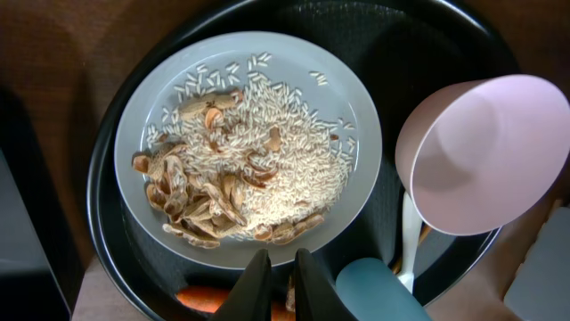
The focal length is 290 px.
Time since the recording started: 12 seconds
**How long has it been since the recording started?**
It has been 12 seconds since the recording started.

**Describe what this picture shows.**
A view from above shows a round dark tray holding a pale plate of rice grains and peanut shells, a pink cup, a blue cup-like item and an orange object, with black gripper fingers at the bottom edge.

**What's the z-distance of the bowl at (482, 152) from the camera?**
24.6 cm.

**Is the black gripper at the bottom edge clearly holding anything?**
No, the gripper isn't clearly holding anything.

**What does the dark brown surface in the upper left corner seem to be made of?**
It seems to be made of wood.

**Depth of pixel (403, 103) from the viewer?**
22.4 cm.

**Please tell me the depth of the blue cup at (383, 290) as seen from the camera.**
25.0 cm.

